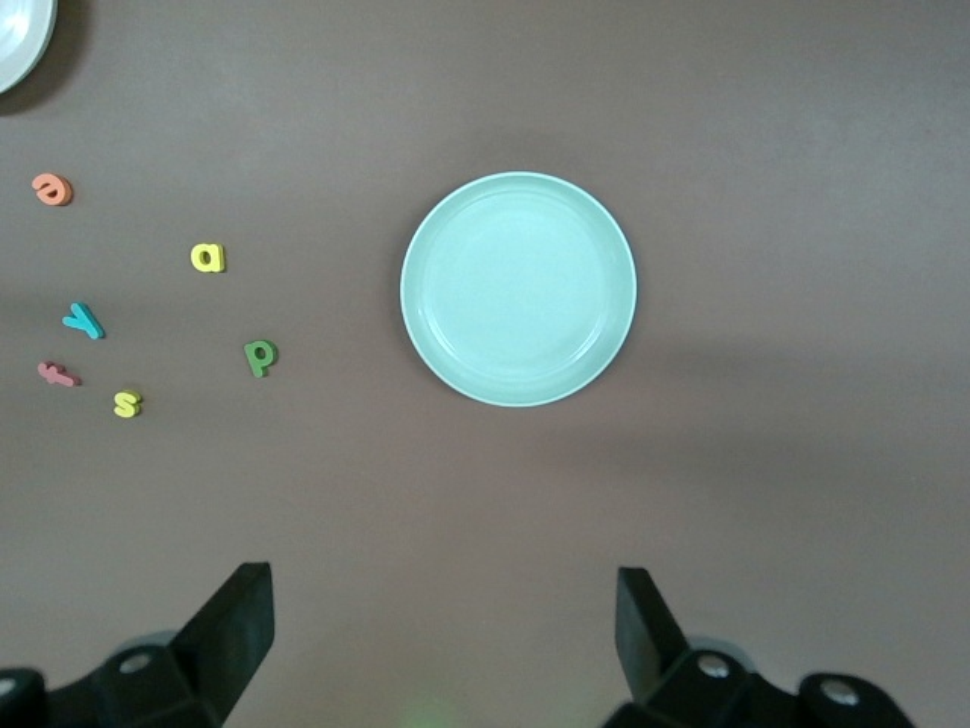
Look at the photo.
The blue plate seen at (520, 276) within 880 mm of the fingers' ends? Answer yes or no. Yes.
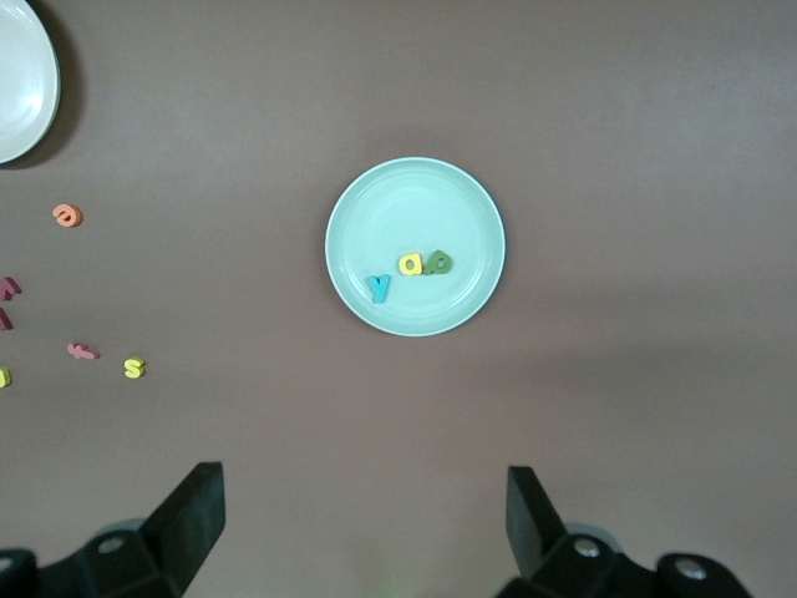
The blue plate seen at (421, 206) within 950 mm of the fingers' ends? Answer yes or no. Yes.
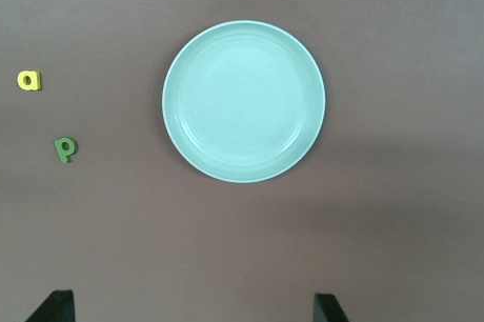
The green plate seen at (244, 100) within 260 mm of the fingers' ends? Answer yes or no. No.
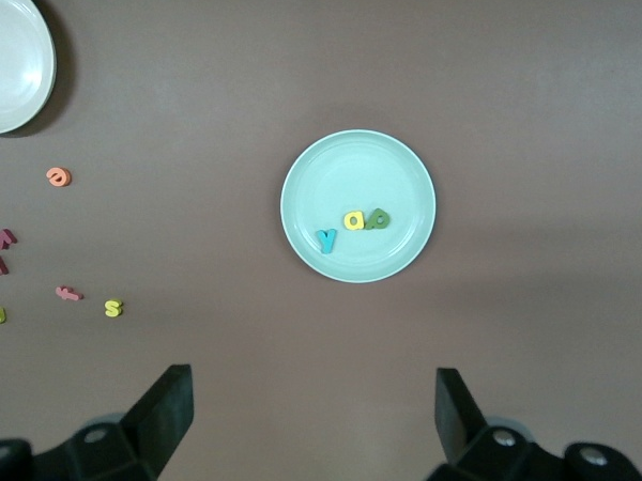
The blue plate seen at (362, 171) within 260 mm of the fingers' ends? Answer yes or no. No.
